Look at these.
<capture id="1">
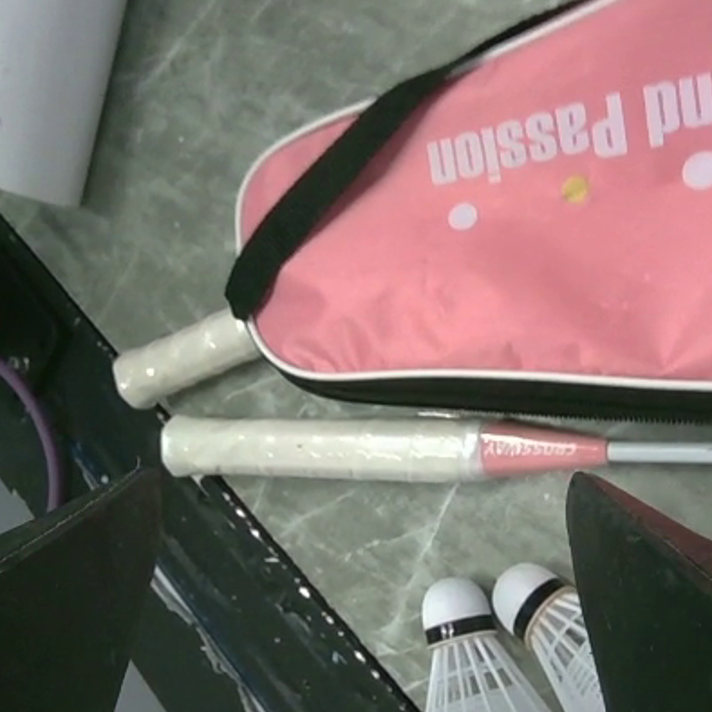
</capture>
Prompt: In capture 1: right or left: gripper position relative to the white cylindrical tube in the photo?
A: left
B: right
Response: B

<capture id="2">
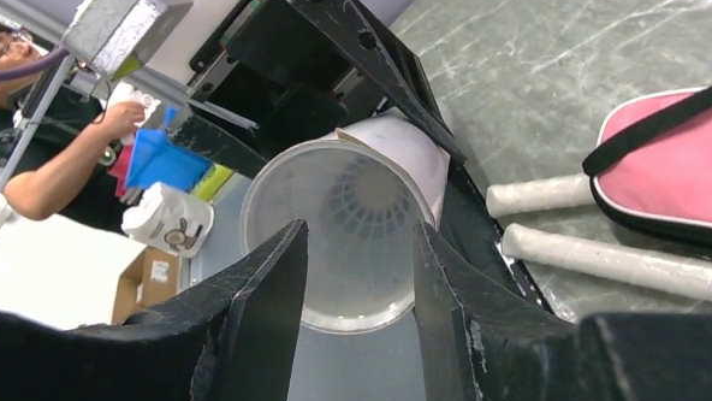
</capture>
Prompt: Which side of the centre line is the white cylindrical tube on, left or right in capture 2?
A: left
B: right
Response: B

